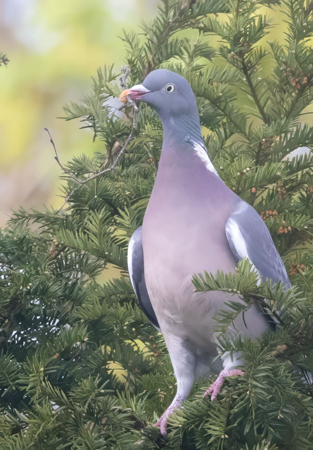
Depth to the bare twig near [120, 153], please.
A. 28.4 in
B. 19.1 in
A. 28.4 in
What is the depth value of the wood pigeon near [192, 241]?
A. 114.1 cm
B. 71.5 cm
B. 71.5 cm
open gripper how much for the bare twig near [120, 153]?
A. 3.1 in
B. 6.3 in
A. 3.1 in
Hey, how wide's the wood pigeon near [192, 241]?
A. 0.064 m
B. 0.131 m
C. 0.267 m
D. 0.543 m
B. 0.131 m
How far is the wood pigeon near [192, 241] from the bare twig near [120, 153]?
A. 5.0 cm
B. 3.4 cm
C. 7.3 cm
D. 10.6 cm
D. 10.6 cm
